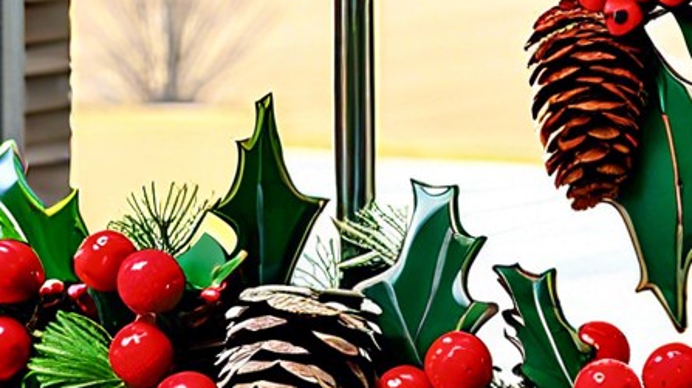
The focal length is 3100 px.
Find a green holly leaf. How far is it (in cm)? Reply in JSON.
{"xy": [669, 195], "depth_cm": 100.3}
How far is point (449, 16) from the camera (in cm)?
112.8
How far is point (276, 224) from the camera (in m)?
1.06
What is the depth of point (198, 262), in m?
1.08
